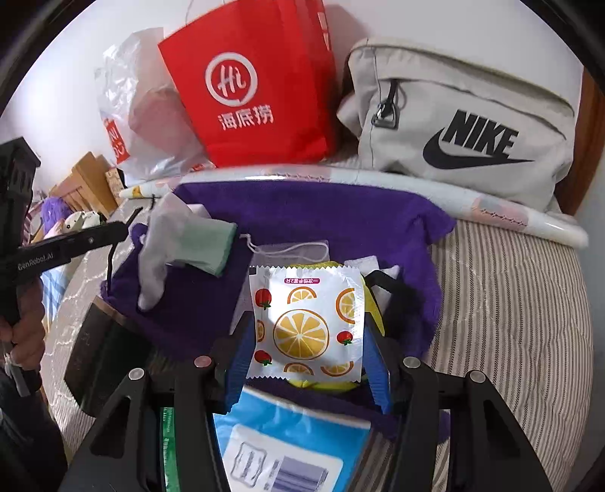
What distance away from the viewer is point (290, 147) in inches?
12.27

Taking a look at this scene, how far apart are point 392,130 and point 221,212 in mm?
237

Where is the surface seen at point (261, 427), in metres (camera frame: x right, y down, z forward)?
(-0.025, 0.093, 0.101)

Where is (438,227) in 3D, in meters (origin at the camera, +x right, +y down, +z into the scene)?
(0.120, -0.028, 0.187)

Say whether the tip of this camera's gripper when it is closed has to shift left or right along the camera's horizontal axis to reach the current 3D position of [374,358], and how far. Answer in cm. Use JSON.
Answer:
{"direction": "right", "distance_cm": 2.5}

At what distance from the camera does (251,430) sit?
0.330 feet

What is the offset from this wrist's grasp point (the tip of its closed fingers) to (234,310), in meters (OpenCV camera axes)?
(-0.068, 0.011, 0.072)

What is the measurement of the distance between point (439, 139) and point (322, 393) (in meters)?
0.263

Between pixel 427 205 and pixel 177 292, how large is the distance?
0.273 meters

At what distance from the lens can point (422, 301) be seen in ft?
0.476

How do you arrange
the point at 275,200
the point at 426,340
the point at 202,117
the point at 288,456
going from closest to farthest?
the point at 288,456 < the point at 426,340 < the point at 275,200 < the point at 202,117

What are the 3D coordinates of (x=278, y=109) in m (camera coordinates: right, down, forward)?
(-0.038, -0.198, 0.264)

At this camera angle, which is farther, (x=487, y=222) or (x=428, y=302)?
(x=487, y=222)

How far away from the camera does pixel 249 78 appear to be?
0.759ft

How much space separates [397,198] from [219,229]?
194 mm

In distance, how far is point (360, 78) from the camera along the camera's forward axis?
0.711 feet

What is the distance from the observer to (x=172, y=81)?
27.8 cm

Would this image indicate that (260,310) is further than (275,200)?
No

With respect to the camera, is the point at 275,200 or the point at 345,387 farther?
the point at 275,200

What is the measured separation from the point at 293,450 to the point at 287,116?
34.2 centimetres

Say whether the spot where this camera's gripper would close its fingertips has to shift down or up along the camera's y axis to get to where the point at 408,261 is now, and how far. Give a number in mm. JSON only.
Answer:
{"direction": "up", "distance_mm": 33}

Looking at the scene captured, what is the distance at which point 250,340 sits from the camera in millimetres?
98

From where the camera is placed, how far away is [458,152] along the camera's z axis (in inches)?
7.68

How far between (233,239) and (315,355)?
186 millimetres

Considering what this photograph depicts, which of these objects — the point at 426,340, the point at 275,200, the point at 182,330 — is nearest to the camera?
the point at 426,340

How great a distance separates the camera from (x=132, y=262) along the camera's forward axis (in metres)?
0.243

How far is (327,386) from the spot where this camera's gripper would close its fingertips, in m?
0.051
